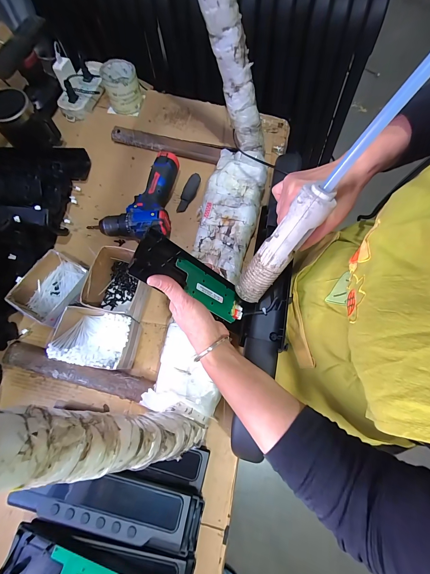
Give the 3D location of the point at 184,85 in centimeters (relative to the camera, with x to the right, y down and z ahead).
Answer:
(-11.5, -76.3, 95.6)

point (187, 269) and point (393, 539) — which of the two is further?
point (187, 269)

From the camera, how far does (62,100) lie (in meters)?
0.678

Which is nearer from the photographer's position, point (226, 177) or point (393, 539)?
point (393, 539)

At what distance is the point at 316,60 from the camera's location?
77.5 centimetres

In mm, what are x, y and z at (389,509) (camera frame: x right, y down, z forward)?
(135, 171, 195)

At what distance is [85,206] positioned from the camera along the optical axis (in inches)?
23.20

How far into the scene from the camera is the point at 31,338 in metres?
0.491

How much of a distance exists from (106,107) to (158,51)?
0.359 m

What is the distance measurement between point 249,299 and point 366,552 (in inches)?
10.10

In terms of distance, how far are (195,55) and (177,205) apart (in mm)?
694

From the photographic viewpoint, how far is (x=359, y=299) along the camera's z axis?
21.1cm

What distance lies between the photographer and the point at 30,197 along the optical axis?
20.11 inches

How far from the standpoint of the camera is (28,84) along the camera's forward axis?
2.204 feet

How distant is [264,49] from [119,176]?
599 mm

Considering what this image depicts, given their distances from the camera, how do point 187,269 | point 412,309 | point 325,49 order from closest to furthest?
1. point 412,309
2. point 187,269
3. point 325,49

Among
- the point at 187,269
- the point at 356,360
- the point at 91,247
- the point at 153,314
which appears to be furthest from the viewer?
the point at 91,247

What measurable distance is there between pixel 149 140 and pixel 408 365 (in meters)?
0.686

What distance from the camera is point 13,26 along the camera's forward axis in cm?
73.0

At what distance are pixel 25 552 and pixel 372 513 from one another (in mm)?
471

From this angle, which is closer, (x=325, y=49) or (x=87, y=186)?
(x=87, y=186)

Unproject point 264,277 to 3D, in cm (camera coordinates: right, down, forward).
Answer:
(6.3, -1.2, 32.0)

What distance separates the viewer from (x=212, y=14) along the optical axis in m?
0.391
